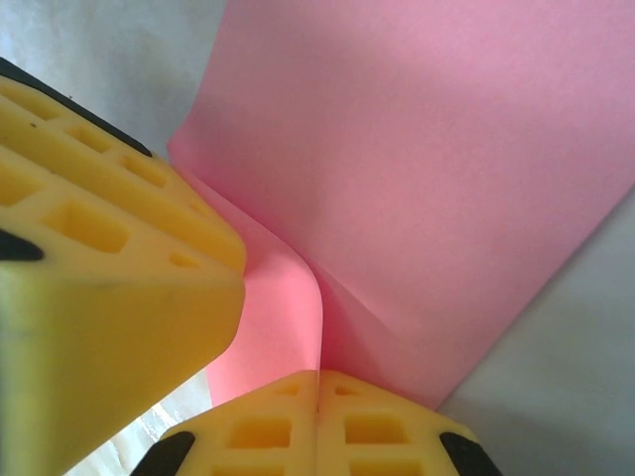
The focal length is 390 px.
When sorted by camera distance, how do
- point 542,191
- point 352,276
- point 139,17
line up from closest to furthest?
point 542,191
point 352,276
point 139,17

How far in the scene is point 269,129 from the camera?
0.308 ft

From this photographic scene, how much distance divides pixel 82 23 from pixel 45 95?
0.261 feet

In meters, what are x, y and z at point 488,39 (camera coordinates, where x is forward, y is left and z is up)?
(0.066, -0.029, 0.035)

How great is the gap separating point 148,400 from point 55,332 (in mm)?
24

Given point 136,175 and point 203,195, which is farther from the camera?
point 203,195

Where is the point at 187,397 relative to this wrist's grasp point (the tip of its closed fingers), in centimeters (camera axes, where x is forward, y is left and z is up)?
(3.0, 4.2, -1.4)

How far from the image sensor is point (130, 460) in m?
0.148

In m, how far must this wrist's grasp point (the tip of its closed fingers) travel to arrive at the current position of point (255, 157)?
0.059

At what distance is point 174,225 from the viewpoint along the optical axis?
0.072 meters

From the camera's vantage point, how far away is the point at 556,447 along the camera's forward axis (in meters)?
0.067

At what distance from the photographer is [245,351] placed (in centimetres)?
10.3

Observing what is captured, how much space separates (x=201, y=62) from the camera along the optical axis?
10.4 centimetres

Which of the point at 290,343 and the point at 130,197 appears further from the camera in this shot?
the point at 290,343

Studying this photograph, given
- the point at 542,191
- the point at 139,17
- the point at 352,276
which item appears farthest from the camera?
the point at 139,17

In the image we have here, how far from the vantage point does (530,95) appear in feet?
0.208

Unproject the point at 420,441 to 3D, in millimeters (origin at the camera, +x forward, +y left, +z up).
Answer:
(60, -16, -31)

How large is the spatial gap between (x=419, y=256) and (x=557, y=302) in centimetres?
2.5

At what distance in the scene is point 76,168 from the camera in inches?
2.54

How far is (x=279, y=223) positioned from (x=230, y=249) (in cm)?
1.9

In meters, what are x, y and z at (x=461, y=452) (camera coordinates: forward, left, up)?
(0.057, -0.021, -0.031)

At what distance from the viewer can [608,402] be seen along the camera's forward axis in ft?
0.205

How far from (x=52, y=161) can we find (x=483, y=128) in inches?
2.87

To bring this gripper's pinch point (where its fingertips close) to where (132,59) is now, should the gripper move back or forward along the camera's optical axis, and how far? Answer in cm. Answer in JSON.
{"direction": "forward", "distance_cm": 2.7}

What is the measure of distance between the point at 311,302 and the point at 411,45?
0.056 m

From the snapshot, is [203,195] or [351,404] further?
[203,195]

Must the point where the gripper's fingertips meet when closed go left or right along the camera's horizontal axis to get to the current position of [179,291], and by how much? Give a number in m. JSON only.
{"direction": "left", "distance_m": 0.020}
